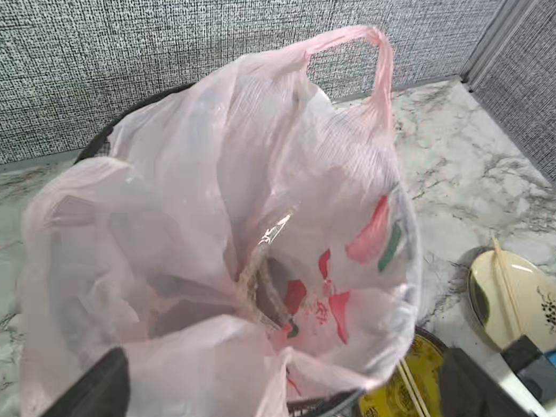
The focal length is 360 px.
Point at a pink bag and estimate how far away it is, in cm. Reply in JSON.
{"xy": [195, 180], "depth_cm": 29.6}
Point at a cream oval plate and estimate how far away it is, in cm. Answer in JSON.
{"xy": [539, 279], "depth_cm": 54.0}
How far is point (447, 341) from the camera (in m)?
0.47
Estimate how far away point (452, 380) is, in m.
0.08
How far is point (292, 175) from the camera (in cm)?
32.0
